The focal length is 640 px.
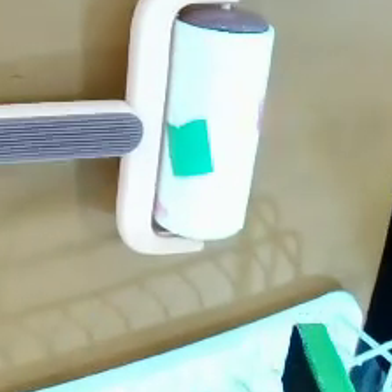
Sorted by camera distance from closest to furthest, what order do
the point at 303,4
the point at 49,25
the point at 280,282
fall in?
the point at 49,25 → the point at 303,4 → the point at 280,282

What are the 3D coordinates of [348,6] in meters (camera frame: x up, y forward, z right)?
(0.103, 0.336, 0.086)

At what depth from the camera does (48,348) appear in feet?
1.115

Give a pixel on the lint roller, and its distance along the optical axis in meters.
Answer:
(201, 121), 0.272 meters

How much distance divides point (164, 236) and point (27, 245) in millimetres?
67

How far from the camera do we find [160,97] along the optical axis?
0.905 feet

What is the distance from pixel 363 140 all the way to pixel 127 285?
170mm

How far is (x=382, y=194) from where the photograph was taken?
16.70 inches

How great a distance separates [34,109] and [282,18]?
0.453ft

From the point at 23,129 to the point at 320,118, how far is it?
0.179 metres

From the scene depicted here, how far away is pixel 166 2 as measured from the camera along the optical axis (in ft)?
0.857

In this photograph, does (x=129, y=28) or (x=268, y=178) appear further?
(x=268, y=178)

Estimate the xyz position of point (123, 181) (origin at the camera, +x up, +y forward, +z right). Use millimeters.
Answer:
(6, 293, -33)

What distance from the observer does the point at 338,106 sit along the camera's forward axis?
0.365 metres

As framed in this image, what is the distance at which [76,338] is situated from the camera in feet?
1.135

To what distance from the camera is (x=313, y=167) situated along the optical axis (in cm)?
37.8

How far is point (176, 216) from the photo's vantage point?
0.296 m
